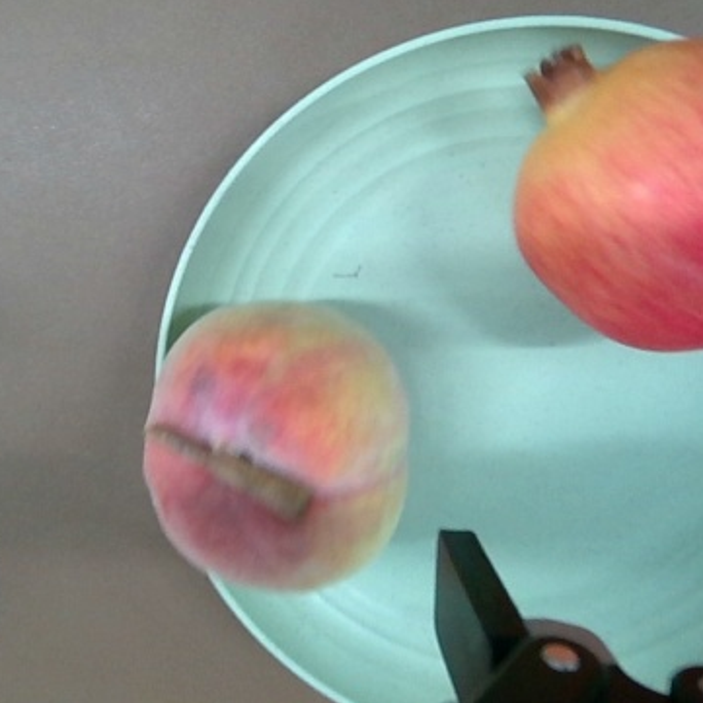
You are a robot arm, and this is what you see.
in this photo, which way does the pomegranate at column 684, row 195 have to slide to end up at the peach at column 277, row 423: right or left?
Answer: Left
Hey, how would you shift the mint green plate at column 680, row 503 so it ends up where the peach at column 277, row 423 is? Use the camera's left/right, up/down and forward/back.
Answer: 13.1 cm to the left / 3.6 cm up / 4.9 cm back
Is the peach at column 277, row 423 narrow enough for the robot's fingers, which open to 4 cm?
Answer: No
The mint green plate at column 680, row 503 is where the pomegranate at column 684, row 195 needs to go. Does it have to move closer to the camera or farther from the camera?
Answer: Farther
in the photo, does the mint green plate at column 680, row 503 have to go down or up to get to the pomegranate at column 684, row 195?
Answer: Up
